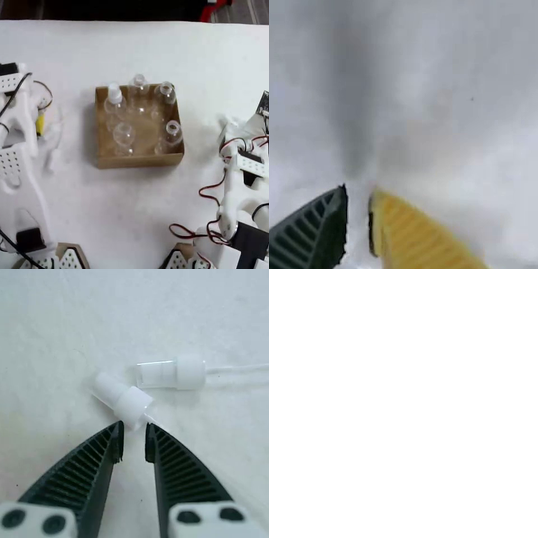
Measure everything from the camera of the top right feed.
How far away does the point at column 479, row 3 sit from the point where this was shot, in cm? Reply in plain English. The point at column 479, row 3 sits 9.8 cm from the camera.
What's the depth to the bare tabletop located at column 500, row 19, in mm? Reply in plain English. Seen from the camera, the bare tabletop located at column 500, row 19 lies at a depth of 100 mm.
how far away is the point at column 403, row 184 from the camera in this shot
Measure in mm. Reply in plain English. Looking through the camera, the point at column 403, row 184 is about 131 mm away.
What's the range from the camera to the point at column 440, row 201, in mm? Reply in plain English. Relative to the camera, the point at column 440, row 201 sits at a depth of 133 mm.
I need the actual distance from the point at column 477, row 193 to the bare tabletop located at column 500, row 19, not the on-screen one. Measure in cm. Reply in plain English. The distance from the point at column 477, row 193 to the bare tabletop located at column 500, row 19 is 5.3 cm.
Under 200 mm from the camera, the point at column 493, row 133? Yes
